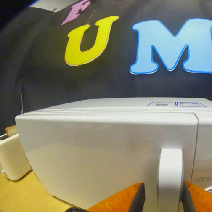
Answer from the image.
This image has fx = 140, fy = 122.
est. distance the boxy white microwave at <110, 152> to the surface at <67, 154> (inches)	2.6
farther item, the surface at <189, 71> vs the boxy white microwave at <110, 152>	surface at <189, 71>
depth to the surface at <142, 32> (inches)	19.2
depth to the surface at <154, 94> (inches)	19.1
the surface at <126, 202> distance from lens (inches)	3.3
direct distance the surface at <142, 32>–the surface at <189, 71> (inches)	10.6
